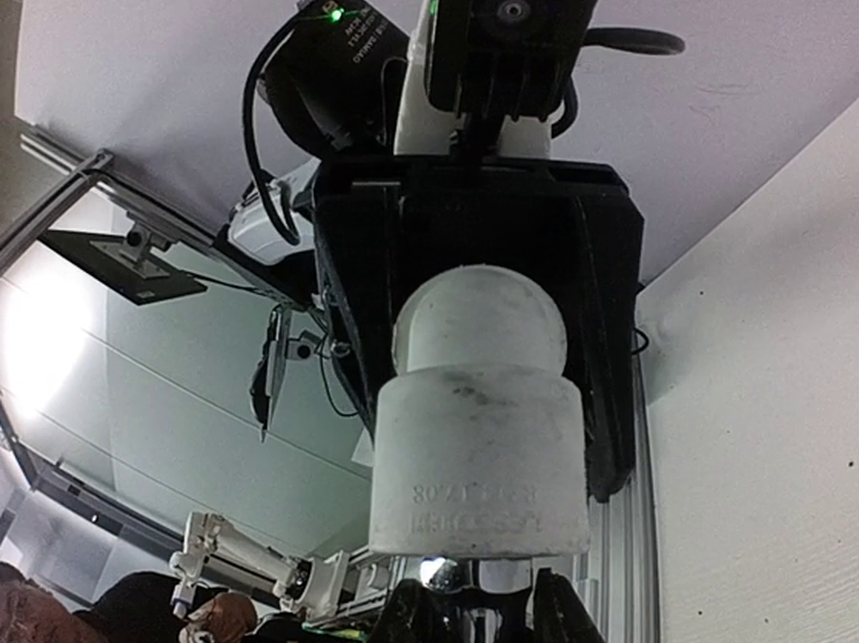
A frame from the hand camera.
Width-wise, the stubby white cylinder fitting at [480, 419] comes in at 3.4 centimetres.
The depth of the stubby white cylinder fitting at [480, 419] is 8.0 centimetres.
